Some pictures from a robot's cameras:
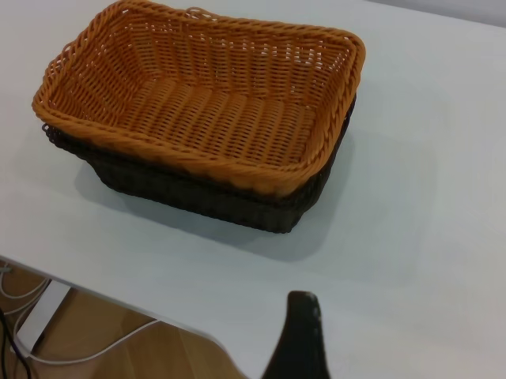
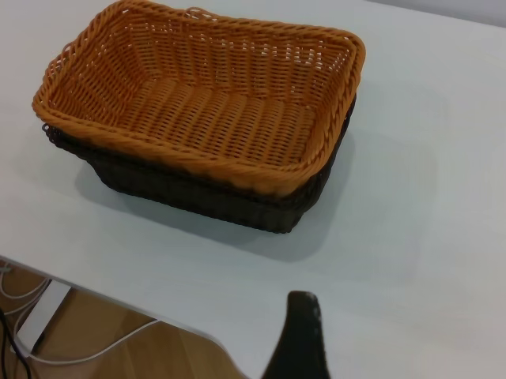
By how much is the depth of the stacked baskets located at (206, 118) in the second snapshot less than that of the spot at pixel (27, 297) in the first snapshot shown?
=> 825 millimetres
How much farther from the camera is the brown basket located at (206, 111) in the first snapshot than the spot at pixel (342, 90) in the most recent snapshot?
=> 118 millimetres
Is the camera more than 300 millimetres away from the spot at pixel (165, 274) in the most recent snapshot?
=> Yes
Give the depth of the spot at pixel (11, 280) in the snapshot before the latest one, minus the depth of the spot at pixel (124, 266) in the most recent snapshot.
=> 900 millimetres
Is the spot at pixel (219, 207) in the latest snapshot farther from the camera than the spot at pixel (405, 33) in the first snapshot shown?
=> No
